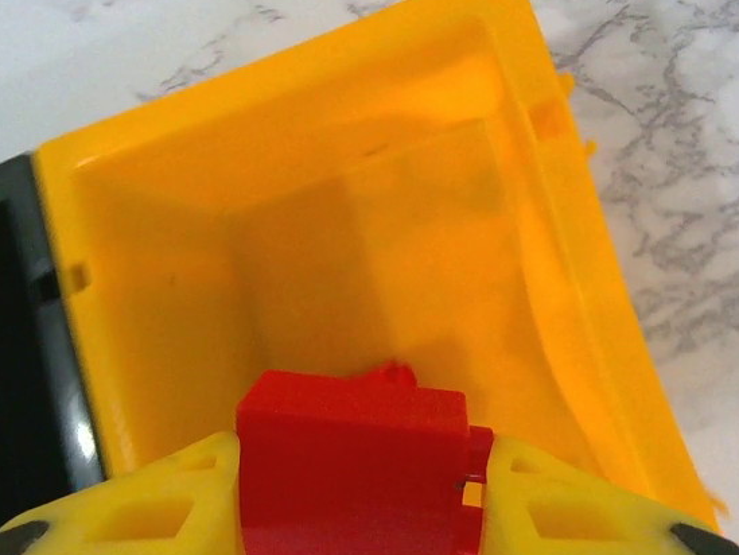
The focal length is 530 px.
Can you tell if the open yellow-orange bin at pixel <171, 276> is more than 2 inches away from the camera? Yes or no?
Yes
Is the red lego at pixel <352, 455> more than 1 inch from where the picture was taken? Yes or no?
Yes
Could you work out the distance between the spot at <151, 81> and the red lego at pixel <352, 455>? No need to be exact.
My estimate is 7 inches.
